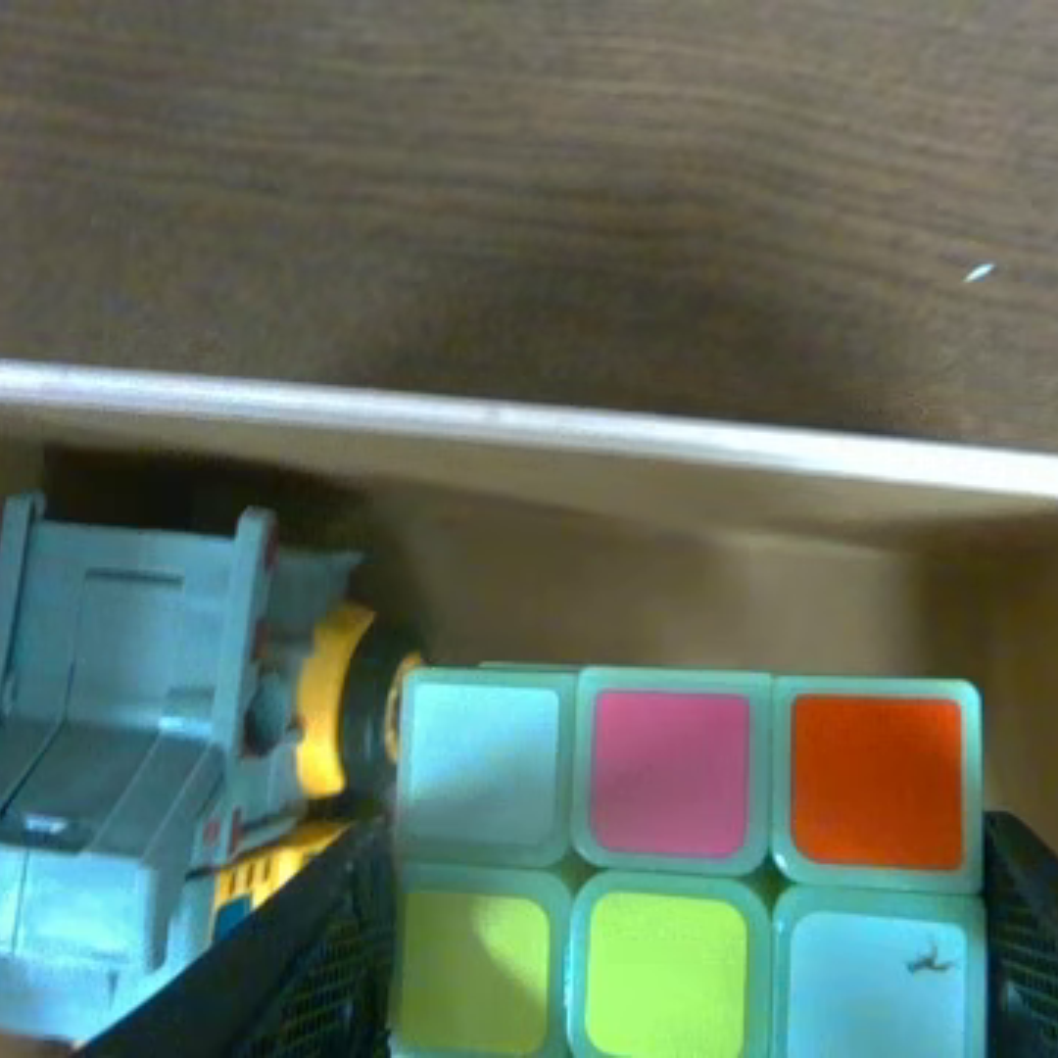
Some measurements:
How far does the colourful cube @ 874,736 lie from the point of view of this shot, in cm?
Estimated at 8.5 centimetres.
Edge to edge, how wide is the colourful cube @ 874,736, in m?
Roughly 0.018 metres.
